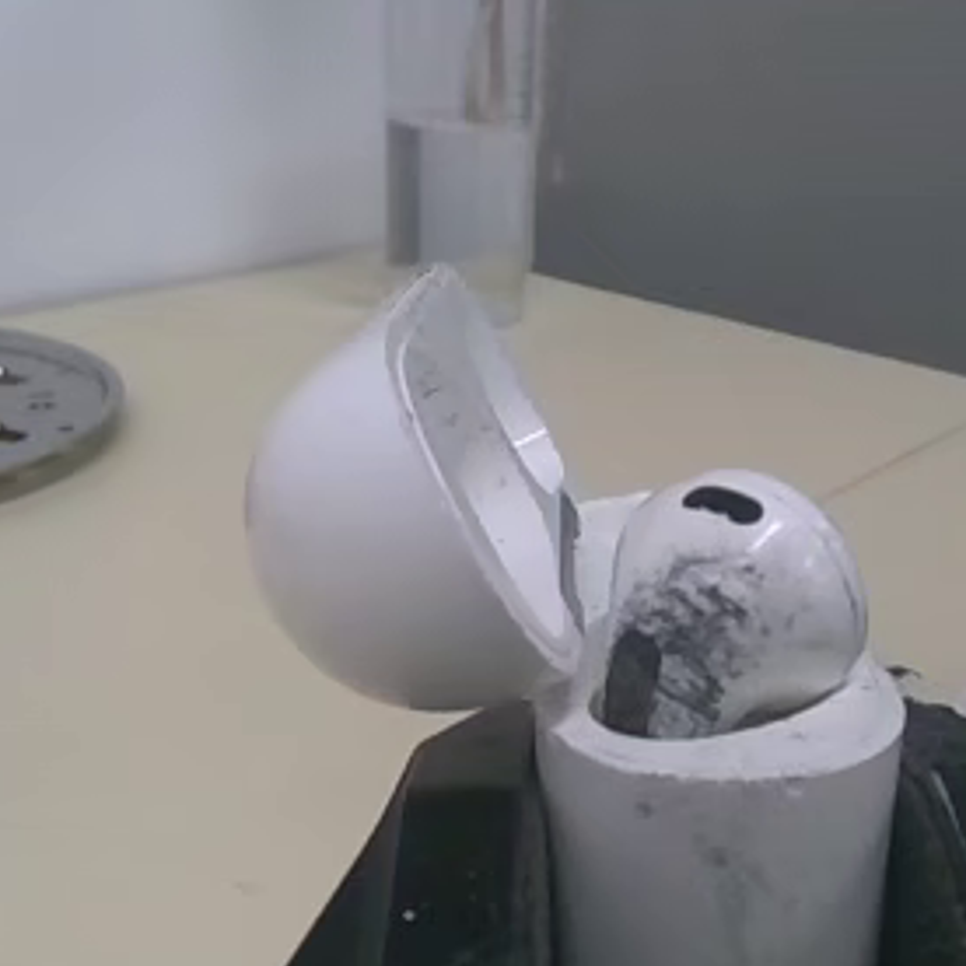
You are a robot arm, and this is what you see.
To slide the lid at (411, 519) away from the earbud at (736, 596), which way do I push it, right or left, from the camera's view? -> left
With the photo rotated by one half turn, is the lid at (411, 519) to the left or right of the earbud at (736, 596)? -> right
